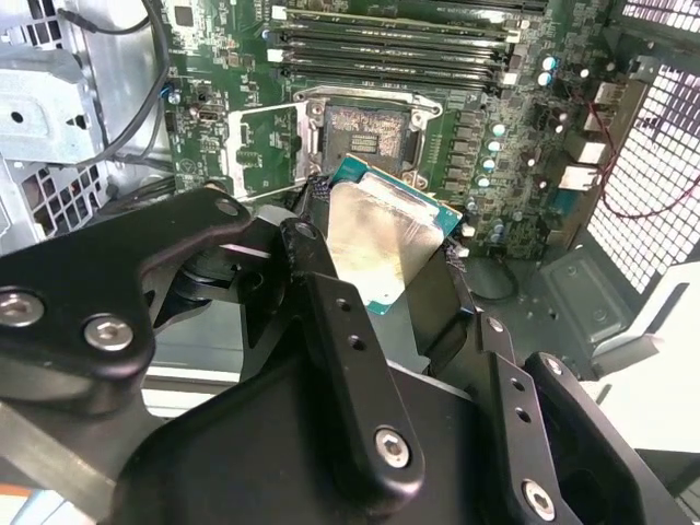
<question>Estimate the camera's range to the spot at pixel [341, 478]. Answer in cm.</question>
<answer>6.0 centimetres</answer>
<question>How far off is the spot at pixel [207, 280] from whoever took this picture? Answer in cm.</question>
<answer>10.3 centimetres</answer>
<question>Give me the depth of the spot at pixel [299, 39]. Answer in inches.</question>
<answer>10.7 inches</answer>
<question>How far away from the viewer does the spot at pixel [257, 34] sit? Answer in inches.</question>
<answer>10.8 inches</answer>
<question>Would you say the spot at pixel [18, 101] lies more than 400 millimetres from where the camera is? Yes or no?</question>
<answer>no</answer>
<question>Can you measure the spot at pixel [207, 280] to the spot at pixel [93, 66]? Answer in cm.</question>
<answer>28.3 centimetres</answer>
